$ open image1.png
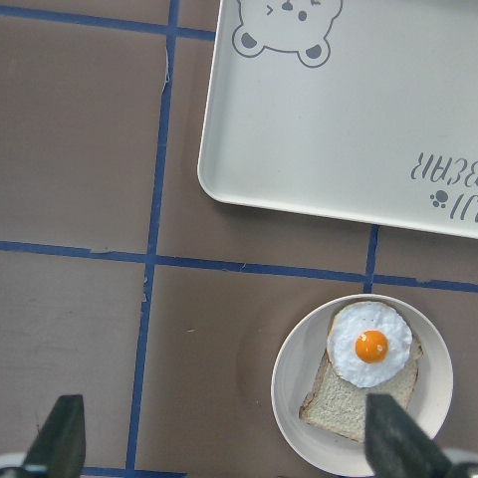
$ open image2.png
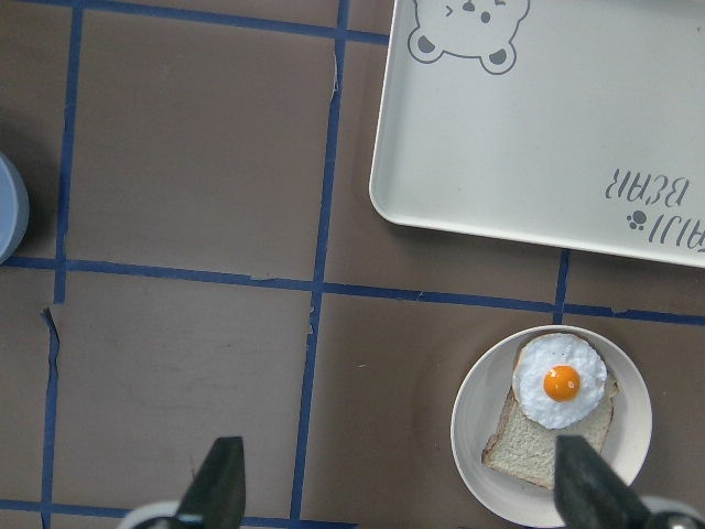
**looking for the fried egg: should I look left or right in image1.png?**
right

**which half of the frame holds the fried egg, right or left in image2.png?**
right

